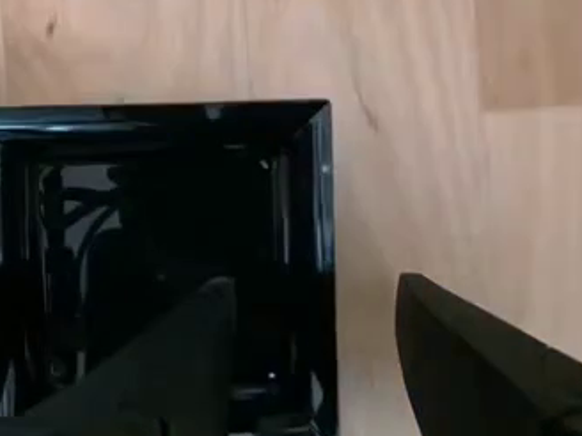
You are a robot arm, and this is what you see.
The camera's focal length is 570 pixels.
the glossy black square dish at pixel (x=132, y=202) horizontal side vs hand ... left
